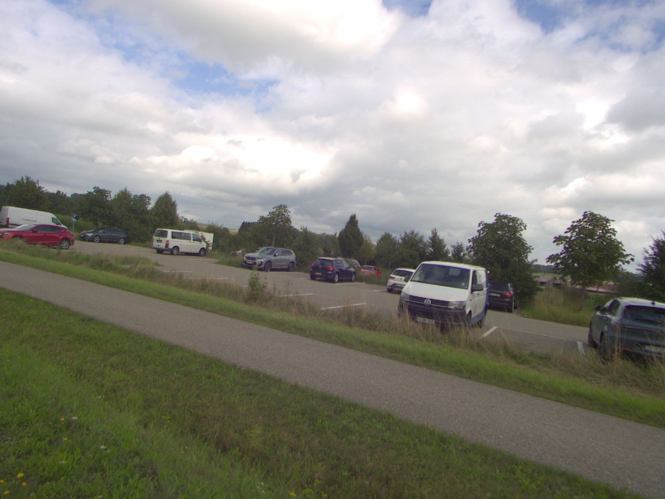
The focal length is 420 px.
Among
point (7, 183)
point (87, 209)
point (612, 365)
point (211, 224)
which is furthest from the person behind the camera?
point (211, 224)

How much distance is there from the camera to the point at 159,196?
59.2 metres

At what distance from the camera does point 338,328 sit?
9.63m

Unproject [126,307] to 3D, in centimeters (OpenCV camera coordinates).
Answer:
(-466, 125, 928)

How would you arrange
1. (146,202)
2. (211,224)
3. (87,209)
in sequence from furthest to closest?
(211,224) > (146,202) > (87,209)

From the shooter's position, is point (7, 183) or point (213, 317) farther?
point (7, 183)

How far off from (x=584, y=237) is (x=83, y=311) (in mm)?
22190

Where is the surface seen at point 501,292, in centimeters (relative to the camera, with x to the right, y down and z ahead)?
(839, 204, 2078)

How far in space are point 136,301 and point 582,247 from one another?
20040mm

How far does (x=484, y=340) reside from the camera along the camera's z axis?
9920 millimetres

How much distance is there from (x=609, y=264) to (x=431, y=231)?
1343 inches

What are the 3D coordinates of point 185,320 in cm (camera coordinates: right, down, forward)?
(-311, 144, 870)

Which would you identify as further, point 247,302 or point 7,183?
point 7,183

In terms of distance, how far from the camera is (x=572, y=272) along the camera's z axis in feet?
67.8

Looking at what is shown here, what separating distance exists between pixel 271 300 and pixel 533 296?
59.3 ft

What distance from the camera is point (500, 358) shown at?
9.32 m

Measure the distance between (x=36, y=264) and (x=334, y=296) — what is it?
36.9 ft

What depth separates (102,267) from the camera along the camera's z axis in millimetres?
16966

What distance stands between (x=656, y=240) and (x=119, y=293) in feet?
107

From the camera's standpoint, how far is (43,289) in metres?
10.1

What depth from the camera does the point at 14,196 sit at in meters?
51.0

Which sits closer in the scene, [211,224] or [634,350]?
[634,350]

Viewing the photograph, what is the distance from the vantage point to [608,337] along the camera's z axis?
32.3ft
